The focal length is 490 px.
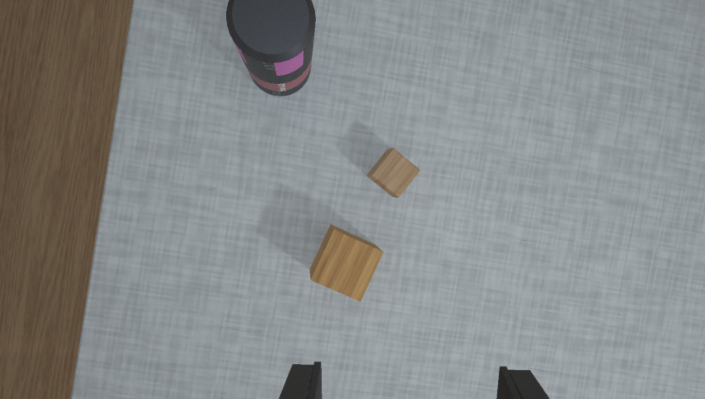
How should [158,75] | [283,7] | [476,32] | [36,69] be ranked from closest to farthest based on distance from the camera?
1. [283,7]
2. [158,75]
3. [476,32]
4. [36,69]

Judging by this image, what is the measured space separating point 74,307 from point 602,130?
1187 mm

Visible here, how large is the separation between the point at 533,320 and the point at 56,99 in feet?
3.76

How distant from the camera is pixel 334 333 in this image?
43.6 centimetres

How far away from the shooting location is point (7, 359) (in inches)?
45.22

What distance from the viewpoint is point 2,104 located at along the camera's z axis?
1120 mm

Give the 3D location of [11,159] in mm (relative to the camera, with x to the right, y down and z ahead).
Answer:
(-793, -94, 1128)

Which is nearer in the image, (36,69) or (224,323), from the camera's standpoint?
(224,323)

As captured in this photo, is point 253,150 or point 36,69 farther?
point 36,69

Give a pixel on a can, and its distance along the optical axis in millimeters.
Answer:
[273, 41], 287 millimeters

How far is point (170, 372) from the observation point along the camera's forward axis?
16.62 inches

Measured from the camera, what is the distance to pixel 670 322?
1.547 ft

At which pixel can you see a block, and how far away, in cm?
(393, 173), 40.4 cm

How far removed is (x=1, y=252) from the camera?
113.5 centimetres

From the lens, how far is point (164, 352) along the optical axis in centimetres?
42.1

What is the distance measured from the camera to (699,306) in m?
0.47

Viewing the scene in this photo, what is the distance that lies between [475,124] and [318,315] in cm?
22.3

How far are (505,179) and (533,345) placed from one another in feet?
0.52

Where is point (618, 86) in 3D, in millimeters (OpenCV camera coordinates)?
(248, -106, 454)
